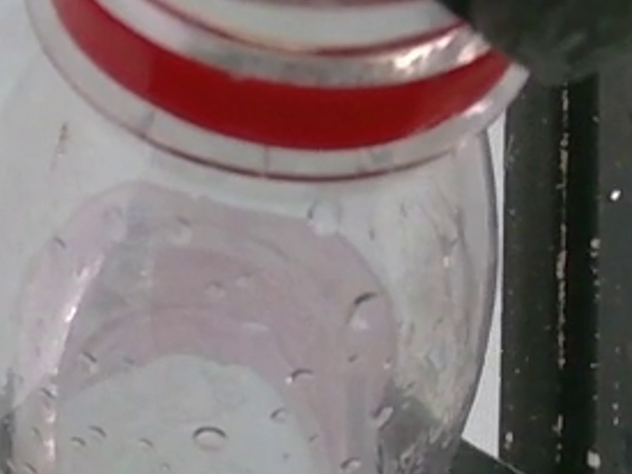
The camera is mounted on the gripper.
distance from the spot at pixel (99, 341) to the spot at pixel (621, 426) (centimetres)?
Approx. 28.2 centimetres.
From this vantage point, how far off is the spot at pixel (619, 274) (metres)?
Approx. 0.338 metres.
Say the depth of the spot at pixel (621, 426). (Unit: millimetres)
Approx. 332 millimetres.
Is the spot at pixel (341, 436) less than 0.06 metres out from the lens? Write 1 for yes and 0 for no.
0
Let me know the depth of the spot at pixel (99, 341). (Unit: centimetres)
Approx. 8.9 centimetres.
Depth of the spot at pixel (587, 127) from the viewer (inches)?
Approx. 13.6 inches.
